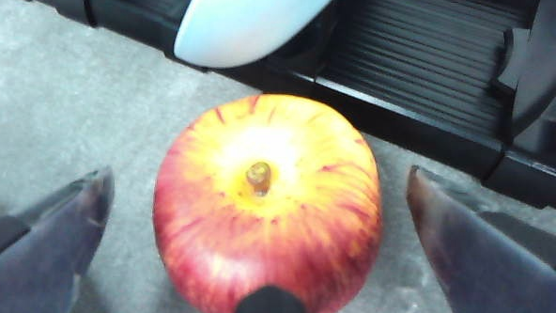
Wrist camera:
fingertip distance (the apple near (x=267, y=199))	1.1 in
